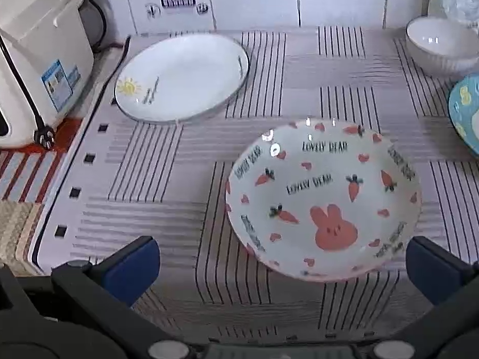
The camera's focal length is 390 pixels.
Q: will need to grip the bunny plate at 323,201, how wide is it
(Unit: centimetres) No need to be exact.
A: around 19 cm
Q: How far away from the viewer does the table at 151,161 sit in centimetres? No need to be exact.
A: around 45 cm
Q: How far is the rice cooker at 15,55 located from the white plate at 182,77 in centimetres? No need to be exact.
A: around 25 cm
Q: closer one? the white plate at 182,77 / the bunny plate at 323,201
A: the bunny plate
